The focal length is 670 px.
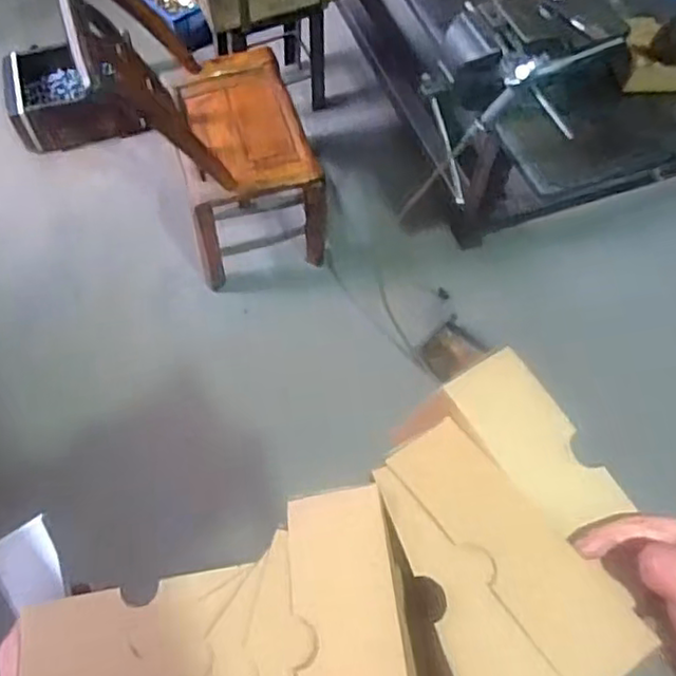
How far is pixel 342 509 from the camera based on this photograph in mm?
420

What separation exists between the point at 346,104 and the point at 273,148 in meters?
0.67

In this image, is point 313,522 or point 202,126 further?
point 202,126

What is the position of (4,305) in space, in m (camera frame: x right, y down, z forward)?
(-0.873, -0.083, 1.695)

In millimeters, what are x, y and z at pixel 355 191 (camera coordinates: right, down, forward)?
(44, -395, 1788)

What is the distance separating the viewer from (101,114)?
1.73 m

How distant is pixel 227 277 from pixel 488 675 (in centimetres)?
137.3

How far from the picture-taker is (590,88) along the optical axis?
114.7 cm

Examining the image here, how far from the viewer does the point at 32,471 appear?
159.7 centimetres

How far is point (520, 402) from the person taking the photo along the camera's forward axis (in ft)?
1.50

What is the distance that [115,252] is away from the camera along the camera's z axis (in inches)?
68.40

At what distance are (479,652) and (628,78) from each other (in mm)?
1053

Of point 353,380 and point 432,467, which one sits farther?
point 353,380

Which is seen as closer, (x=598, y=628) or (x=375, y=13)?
(x=598, y=628)

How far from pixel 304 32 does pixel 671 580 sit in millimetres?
1771

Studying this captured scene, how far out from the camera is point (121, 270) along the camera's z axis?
1709 millimetres

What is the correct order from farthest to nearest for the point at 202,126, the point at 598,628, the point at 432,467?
1. the point at 202,126
2. the point at 432,467
3. the point at 598,628

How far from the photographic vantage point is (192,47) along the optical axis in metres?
1.91

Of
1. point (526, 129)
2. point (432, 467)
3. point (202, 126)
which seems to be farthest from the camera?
point (202, 126)

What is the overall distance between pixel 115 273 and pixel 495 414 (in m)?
1.45

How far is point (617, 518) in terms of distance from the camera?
1.428ft

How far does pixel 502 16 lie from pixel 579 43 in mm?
126

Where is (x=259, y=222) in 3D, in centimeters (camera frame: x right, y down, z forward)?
(-20.1, -29.4, 167.1)
